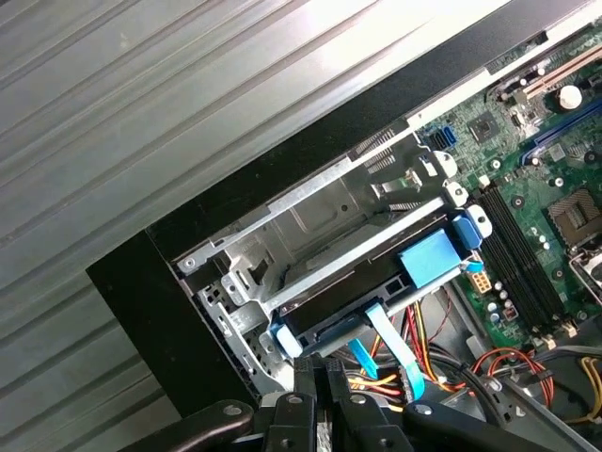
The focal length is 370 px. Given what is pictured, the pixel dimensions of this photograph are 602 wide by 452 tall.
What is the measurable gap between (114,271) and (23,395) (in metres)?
0.288

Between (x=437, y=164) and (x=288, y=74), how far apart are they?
0.678 ft

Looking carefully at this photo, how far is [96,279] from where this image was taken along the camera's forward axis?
0.169 m

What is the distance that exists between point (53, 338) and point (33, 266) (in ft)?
0.232

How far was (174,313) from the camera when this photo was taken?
6.67 inches

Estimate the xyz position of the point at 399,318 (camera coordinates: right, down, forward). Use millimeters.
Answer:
(84, 75, 319)

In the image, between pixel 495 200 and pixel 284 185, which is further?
pixel 495 200

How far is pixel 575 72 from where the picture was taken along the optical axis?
31.4cm

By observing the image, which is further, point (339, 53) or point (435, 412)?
point (339, 53)

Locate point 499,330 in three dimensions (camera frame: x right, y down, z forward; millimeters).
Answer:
(177, 88, 329)

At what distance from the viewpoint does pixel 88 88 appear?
0.336 metres

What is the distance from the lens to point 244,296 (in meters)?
0.185

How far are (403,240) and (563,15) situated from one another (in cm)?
12.2

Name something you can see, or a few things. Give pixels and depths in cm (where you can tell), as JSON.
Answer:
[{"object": "metal drive cage", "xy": [310, 203]}, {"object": "disk", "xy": [363, 299], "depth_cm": 18.9}]

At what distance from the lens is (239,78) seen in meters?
0.337

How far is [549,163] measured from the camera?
32.2 cm

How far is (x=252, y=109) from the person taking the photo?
339 mm

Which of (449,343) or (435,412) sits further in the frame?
(449,343)
